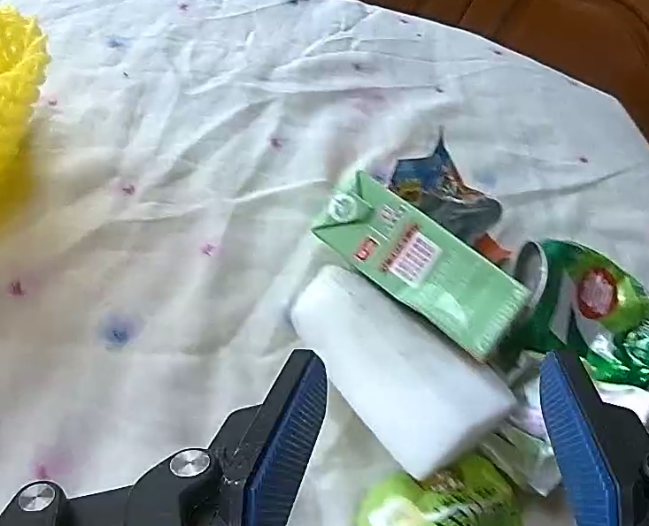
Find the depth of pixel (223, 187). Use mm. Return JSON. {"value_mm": 257}
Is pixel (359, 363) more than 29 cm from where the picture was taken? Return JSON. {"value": false}
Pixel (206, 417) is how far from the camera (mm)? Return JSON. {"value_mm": 197}
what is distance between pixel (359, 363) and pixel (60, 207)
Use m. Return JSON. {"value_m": 0.147}
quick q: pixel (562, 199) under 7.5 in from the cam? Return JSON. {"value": false}
